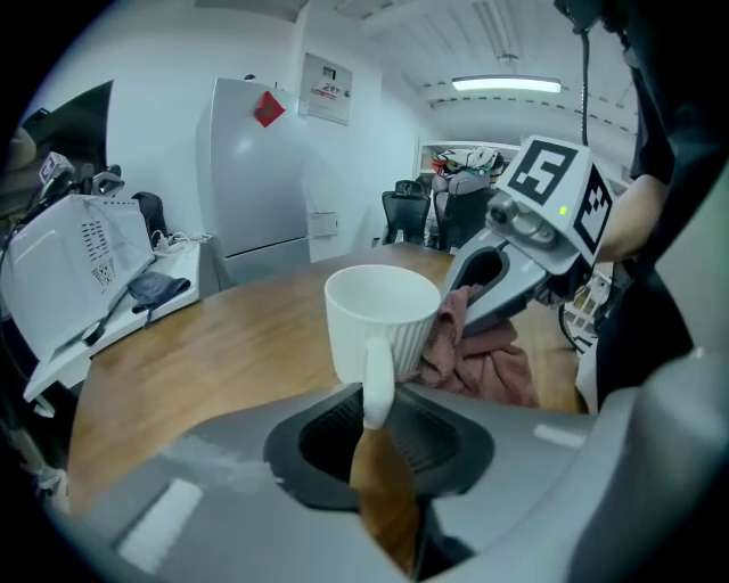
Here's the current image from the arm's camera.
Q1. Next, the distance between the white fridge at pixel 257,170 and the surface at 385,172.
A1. roughly 1.508 meters

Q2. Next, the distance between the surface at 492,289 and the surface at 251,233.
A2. roughly 0.962 meters

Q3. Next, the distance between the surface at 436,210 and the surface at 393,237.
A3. roughly 0.721 meters

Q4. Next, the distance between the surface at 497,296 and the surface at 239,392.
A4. roughly 0.258 meters

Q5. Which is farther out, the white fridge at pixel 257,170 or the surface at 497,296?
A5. the white fridge at pixel 257,170

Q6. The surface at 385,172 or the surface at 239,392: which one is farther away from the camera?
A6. the surface at 385,172

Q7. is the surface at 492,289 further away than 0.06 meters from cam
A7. yes

